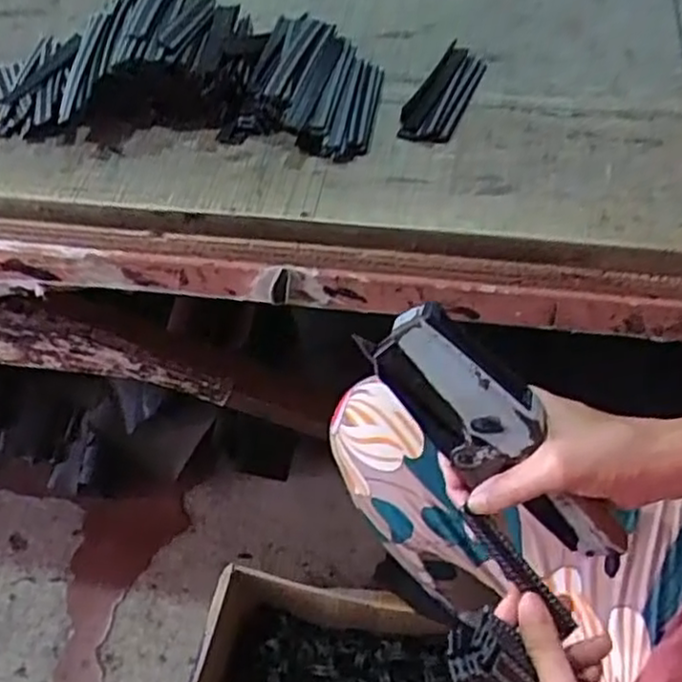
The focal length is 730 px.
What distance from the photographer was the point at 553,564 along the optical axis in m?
0.52

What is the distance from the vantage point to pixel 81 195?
499 mm

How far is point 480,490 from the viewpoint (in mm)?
410

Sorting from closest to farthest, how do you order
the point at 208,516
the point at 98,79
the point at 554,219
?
the point at 554,219, the point at 98,79, the point at 208,516

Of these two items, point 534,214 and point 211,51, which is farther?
point 211,51

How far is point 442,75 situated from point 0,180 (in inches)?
13.19

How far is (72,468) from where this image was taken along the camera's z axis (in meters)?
1.27

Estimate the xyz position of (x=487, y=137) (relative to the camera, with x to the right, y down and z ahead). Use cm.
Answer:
(10.5, -14.6, 52.1)

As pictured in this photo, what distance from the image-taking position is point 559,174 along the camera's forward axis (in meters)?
0.49

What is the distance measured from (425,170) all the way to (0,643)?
3.489 feet

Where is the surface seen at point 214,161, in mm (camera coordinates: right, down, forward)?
(-91, -128, 520)

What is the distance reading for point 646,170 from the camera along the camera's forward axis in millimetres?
489

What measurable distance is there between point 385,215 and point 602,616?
31.0 cm

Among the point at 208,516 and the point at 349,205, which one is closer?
the point at 349,205

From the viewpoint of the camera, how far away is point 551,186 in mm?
483

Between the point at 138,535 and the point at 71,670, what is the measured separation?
0.22 meters

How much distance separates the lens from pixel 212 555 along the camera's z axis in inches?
47.49

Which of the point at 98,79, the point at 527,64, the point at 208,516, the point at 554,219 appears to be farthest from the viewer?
the point at 208,516

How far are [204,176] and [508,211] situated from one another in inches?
8.32

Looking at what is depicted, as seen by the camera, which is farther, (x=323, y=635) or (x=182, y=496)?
(x=182, y=496)

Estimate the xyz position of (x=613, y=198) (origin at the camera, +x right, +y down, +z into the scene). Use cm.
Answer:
(17.7, -9.3, 47.2)

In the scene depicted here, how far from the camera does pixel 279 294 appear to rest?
52.7 centimetres

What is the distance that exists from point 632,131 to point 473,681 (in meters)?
0.38
